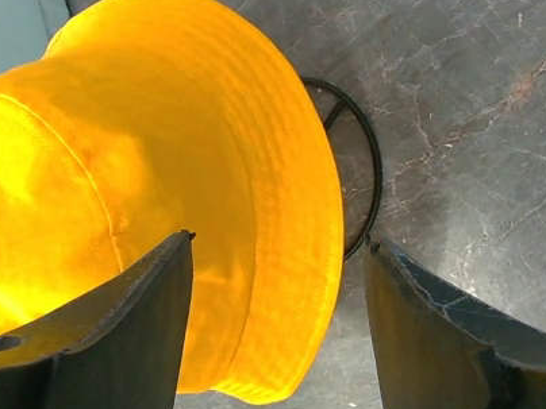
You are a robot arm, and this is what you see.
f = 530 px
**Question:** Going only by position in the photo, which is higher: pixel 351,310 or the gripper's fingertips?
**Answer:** The gripper's fingertips.

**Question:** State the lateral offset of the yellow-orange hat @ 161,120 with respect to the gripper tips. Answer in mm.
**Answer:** Left: 49mm.

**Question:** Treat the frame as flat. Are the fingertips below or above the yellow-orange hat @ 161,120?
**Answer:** Below.

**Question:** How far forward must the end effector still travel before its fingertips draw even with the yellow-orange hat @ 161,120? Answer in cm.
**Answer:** About 8.3cm.

